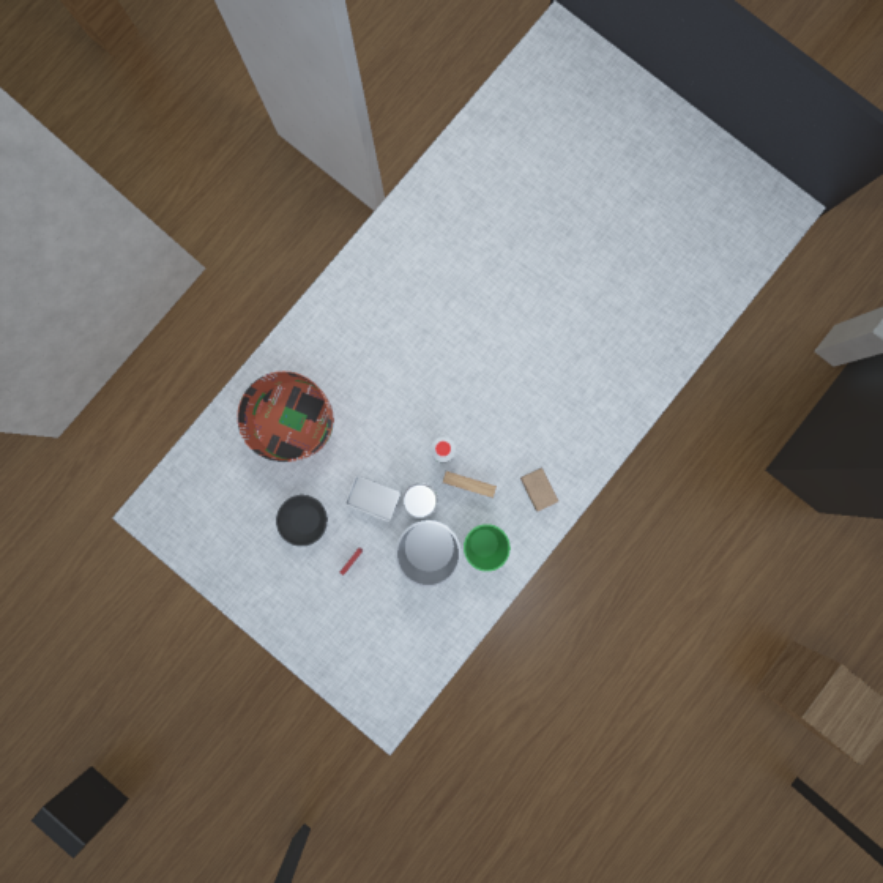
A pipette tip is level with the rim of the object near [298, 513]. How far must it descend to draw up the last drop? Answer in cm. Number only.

3

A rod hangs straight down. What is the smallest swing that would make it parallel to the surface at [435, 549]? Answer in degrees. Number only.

90

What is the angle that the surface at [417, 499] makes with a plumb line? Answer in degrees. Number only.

90

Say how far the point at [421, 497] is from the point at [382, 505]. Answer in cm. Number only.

15

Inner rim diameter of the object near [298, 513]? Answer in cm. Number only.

10

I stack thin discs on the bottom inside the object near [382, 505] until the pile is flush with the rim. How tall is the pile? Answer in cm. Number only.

3

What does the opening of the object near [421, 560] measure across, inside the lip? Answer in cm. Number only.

12

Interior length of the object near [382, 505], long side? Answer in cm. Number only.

10

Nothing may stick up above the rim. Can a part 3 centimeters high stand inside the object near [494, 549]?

Yes

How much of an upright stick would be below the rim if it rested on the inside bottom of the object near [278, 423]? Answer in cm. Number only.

8

